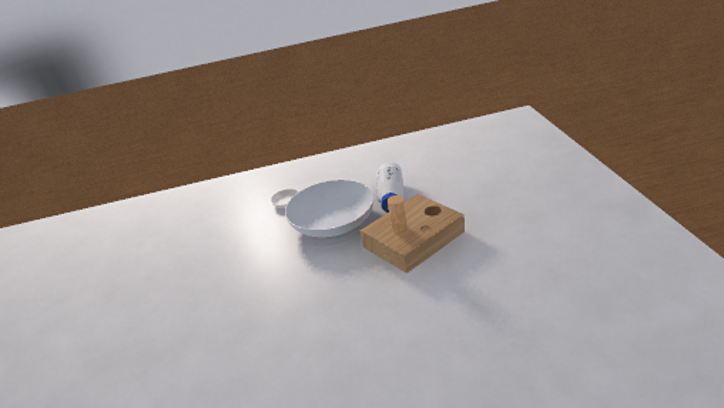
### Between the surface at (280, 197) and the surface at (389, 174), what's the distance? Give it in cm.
about 20.9 centimeters

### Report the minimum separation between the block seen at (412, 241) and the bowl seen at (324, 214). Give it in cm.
about 2.0 centimeters

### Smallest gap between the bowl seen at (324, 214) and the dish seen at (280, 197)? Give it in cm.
about 2.5 centimeters

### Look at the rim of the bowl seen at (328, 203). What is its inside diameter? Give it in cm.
about 13.9 centimeters

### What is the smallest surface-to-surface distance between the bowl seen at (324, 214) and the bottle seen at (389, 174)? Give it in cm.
about 0.9 centimeters

